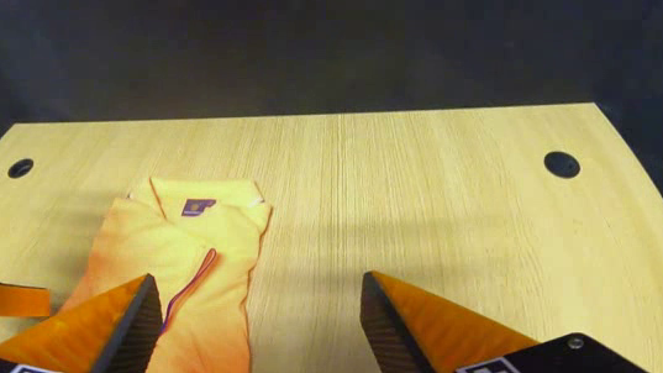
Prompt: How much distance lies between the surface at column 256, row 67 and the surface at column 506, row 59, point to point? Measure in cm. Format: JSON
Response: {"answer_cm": 34.9}

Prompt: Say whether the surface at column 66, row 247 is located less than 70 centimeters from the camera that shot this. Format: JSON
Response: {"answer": true}

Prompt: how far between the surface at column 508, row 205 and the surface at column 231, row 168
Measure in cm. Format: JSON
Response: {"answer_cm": 35.3}

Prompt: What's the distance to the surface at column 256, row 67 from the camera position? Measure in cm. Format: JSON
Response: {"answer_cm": 50.5}

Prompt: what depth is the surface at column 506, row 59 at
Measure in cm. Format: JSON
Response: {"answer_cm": 47.9}

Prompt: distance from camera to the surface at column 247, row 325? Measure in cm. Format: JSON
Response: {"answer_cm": 33.7}

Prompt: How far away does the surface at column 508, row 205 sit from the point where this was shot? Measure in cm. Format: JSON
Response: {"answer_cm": 43.0}

